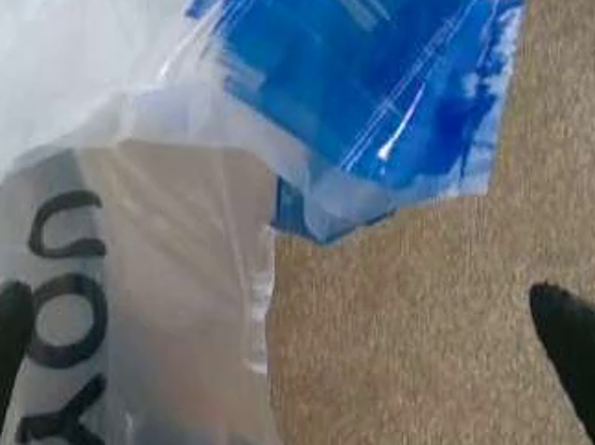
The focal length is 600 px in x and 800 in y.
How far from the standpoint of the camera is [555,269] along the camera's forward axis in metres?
0.416

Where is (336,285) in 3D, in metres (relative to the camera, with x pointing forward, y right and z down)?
(0.436, 0.026, 0.035)

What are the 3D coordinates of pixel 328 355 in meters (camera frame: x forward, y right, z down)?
(0.417, 0.020, 0.070)

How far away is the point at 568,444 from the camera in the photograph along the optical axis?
1.231 feet

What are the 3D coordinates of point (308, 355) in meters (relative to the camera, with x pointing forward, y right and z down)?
(0.419, 0.006, 0.070)

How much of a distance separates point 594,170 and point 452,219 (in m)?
0.096

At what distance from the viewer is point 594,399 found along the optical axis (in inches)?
4.35

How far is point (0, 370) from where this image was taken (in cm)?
9.8

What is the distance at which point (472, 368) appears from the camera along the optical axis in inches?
15.74

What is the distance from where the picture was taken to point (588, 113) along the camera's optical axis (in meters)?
0.454

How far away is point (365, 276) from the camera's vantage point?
435mm

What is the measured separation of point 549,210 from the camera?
1.416ft

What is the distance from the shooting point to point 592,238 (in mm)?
421
